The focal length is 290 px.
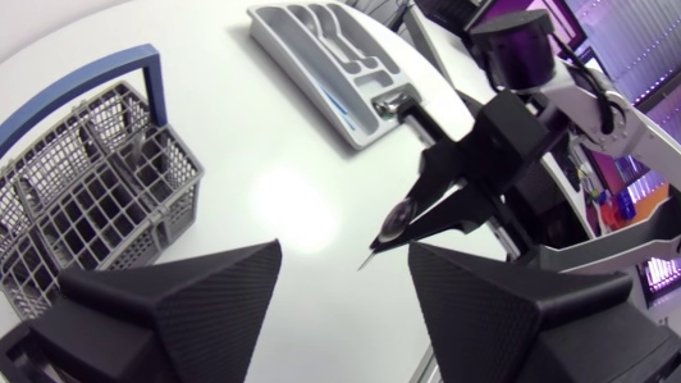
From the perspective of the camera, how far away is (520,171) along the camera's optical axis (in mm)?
161

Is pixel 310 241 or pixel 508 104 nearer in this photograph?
pixel 508 104

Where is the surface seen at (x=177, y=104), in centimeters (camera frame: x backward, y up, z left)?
(-37.2, 12.7, 24.6)

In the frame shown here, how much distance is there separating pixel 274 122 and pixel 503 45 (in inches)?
13.92

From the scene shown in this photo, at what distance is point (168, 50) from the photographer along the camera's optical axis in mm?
402

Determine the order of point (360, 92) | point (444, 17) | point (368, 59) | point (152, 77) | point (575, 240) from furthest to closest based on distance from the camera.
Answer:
point (575, 240), point (444, 17), point (368, 59), point (360, 92), point (152, 77)

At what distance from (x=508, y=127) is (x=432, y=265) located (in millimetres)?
107

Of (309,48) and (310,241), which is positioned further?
(309,48)

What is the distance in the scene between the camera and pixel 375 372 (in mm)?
336

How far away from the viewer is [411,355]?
0.371 metres

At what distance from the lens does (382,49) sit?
2.064 feet

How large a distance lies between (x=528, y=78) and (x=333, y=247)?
0.313m

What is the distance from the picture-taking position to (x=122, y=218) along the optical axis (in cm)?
18.1

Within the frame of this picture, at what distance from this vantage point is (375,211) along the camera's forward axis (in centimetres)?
45.9

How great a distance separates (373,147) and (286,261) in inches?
10.61

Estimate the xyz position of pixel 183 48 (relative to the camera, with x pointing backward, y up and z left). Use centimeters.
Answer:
(-42.0, 25.3, 28.4)

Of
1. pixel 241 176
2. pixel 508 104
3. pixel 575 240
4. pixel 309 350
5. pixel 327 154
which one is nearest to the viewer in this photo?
pixel 508 104

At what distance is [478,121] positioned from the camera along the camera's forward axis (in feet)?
0.558

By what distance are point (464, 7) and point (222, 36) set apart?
43.18 inches

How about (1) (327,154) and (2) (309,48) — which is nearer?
(1) (327,154)

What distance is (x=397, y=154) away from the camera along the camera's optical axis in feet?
1.794

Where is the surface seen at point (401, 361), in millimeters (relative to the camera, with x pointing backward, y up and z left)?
(-360, -246, -86)

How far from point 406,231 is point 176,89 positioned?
400 mm
